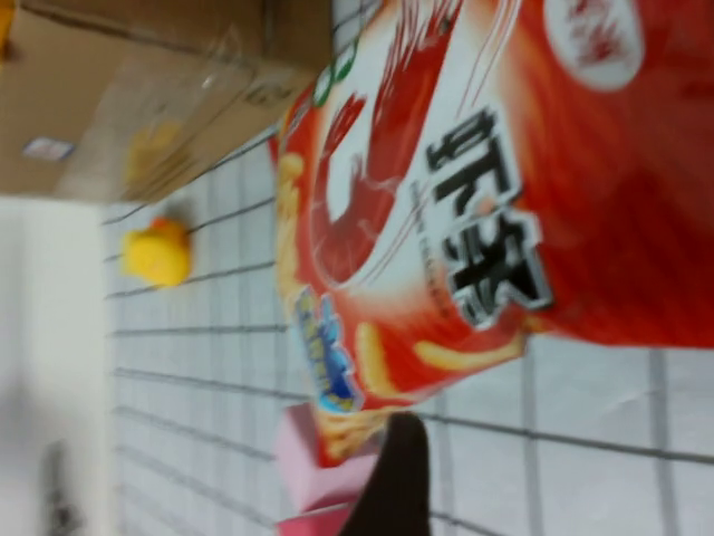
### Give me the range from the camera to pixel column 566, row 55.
The depth is 16.0 cm.

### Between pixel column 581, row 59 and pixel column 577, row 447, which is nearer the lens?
Pixel column 581, row 59.

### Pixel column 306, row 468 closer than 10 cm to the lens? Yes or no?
No

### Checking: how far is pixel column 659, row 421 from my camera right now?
I'd estimate 20.0 cm.

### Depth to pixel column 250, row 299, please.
It's 41.6 cm away.

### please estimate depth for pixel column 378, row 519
Around 8.3 cm.

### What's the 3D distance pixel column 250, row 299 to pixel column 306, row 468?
~14.9 cm

